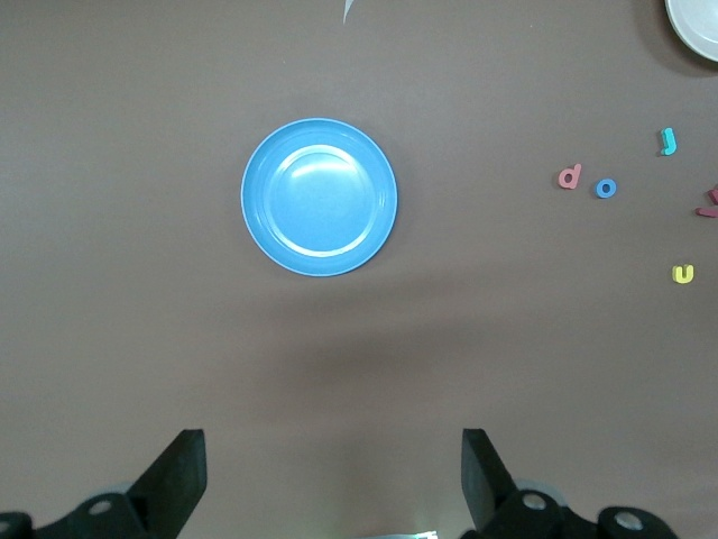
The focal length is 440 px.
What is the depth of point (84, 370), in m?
0.623
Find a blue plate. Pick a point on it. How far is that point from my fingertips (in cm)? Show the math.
Where the fingertips would meet: pixel (335, 439), depth ~ 16.4 cm
Blue plate: pixel (318, 197), depth ~ 56.7 cm
Ahead = object depth - fingertip depth = 56.7 - 16.4 = 40.3 cm
Right of the fingertips ~ -4.8 cm
Down from the fingertips ~ -16.3 cm
Straight-line distance = sqrt(ahead**2 + right**2 + down**2) = sqrt(40.3**2 + (-4.8)**2 + (-16.3)**2) = 43.7 cm
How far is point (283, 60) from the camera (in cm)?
53.8
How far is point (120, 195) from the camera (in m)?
0.573
